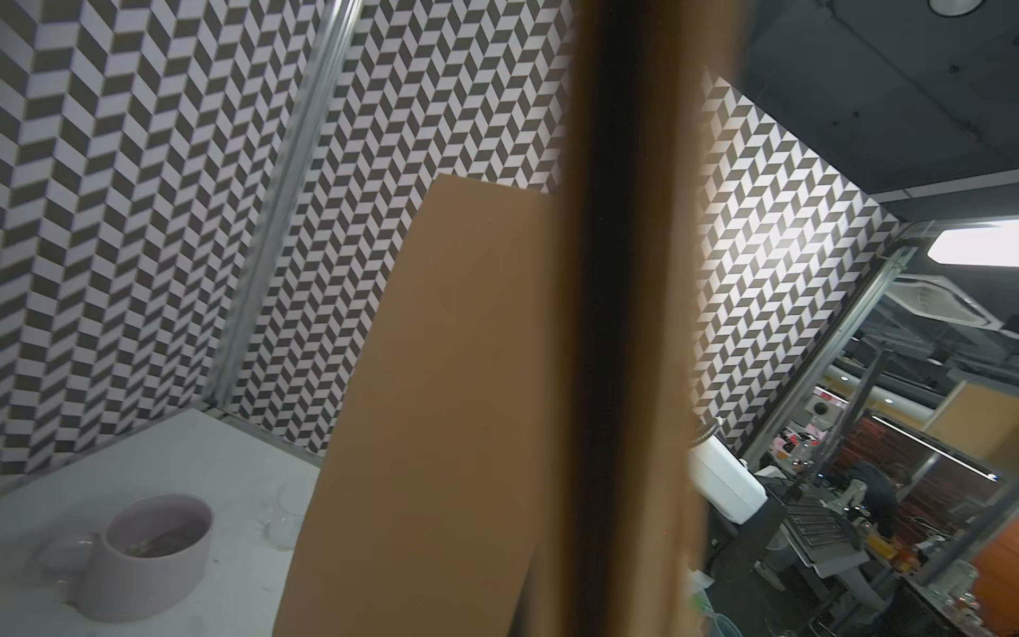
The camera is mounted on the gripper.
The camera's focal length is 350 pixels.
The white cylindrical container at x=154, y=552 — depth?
around 43.0 centimetres
